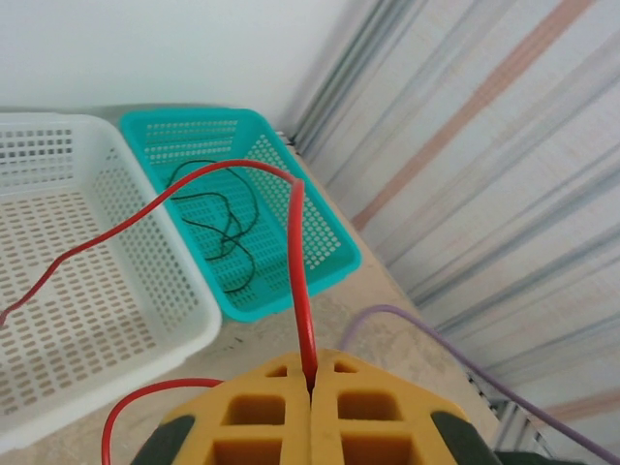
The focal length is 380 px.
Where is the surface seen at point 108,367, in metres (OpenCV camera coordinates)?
(-0.228, 0.158, 0.430)

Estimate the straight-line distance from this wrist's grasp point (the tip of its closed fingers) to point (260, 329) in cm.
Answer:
48.6

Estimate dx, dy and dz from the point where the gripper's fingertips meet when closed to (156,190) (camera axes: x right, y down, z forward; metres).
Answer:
(-0.193, -0.085, 0.390)

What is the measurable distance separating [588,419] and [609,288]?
0.833ft

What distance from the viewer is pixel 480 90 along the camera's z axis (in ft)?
2.105

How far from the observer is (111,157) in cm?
50.3

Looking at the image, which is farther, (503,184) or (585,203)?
(503,184)

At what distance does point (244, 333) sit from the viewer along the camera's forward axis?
0.545 metres

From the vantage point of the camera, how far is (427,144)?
0.729 metres

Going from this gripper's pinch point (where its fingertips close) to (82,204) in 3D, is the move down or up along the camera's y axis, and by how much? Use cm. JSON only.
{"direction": "up", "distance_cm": 7.0}

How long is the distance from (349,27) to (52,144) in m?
0.574

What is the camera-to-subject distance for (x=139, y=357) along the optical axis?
1.486 feet

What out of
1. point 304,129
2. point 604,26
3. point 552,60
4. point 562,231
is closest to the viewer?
point 604,26

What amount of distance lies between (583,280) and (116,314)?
27.86 inches

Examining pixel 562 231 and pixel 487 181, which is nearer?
pixel 562 231

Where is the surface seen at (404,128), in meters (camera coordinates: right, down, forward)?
(0.196, -0.202, 0.750)

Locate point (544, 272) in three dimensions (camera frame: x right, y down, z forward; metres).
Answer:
(0.414, 0.074, 0.649)

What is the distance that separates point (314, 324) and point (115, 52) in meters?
0.500

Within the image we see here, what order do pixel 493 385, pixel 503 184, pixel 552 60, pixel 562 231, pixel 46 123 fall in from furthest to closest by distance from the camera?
1. pixel 493 385
2. pixel 503 184
3. pixel 562 231
4. pixel 552 60
5. pixel 46 123

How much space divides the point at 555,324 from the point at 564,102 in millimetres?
374

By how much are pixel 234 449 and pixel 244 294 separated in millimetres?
529

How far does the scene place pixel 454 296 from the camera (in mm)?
771

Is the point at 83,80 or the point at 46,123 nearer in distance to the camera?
the point at 46,123

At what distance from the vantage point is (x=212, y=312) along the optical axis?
0.423 meters

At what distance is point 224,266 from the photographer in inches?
23.16

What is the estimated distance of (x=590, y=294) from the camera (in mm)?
611

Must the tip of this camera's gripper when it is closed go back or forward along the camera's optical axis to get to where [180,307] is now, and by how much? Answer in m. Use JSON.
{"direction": "forward", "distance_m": 0.361}
